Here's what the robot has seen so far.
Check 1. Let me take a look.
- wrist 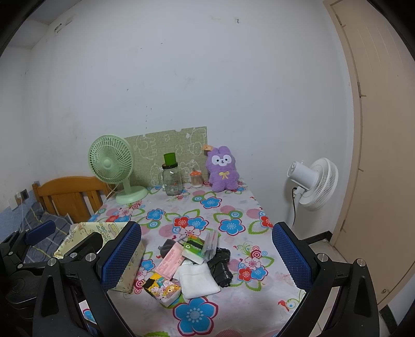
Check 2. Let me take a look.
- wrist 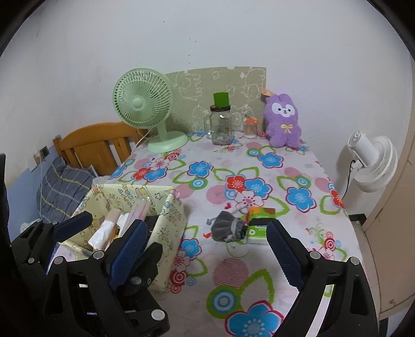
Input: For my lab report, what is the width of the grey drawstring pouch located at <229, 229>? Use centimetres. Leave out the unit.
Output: 6.3
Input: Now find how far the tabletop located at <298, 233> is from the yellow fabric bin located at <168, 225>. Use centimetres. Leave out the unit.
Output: 23.9
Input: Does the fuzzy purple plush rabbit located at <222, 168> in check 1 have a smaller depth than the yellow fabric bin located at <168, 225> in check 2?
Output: no
